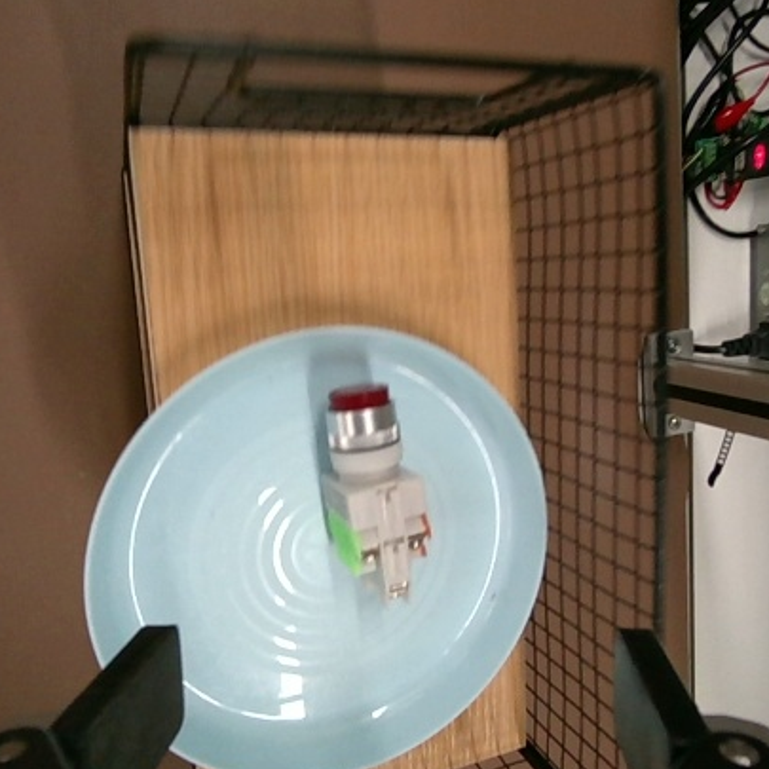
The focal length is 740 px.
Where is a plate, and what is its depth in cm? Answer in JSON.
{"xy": [318, 678], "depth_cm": 30.6}
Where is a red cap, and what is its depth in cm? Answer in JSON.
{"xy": [356, 397], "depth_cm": 27.4}
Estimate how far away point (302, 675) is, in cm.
30.3
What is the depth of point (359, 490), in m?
0.268
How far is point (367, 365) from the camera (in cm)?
29.0
